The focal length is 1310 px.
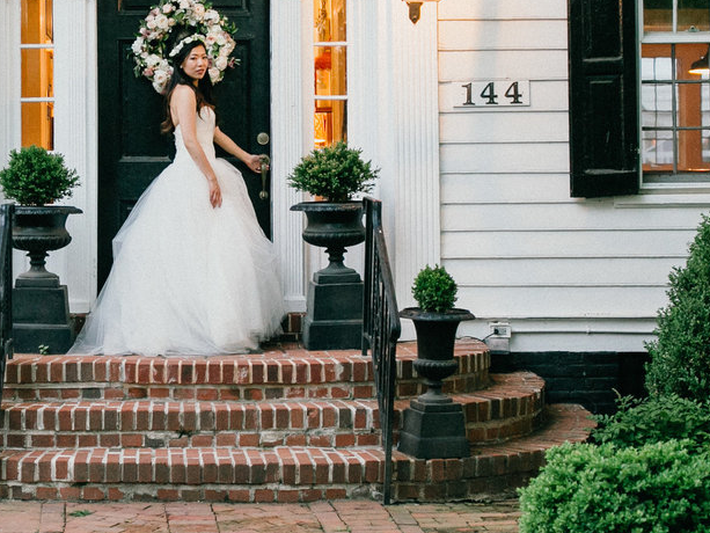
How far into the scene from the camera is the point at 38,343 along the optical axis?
766 cm

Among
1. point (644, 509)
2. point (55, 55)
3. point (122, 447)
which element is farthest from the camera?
point (55, 55)

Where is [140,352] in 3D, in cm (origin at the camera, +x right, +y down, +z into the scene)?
(-126, 51, 765)

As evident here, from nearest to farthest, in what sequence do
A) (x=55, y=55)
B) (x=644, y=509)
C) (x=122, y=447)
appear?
(x=644, y=509)
(x=122, y=447)
(x=55, y=55)

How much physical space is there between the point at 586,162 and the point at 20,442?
399 cm

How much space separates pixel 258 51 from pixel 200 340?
214 centimetres

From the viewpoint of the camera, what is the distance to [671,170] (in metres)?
8.93

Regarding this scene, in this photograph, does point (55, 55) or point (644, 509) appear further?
point (55, 55)

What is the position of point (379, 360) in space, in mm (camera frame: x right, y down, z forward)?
(124, 517, 7359)

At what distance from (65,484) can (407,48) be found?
3.52 metres

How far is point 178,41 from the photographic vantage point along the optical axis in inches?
322

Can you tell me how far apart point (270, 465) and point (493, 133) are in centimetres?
290

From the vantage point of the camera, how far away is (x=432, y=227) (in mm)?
8541

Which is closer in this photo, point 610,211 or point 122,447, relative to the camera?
point 122,447

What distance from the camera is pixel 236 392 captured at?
24.5 feet

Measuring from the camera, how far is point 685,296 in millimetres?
8076

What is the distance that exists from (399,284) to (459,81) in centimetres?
137

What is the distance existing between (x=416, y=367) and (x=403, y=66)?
84.9 inches

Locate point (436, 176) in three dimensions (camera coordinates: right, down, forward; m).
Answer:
(0.51, -0.58, 8.53)

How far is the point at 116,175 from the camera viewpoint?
339 inches

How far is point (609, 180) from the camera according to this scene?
28.3 ft

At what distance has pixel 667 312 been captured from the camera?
8212mm

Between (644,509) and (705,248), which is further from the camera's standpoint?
(705,248)
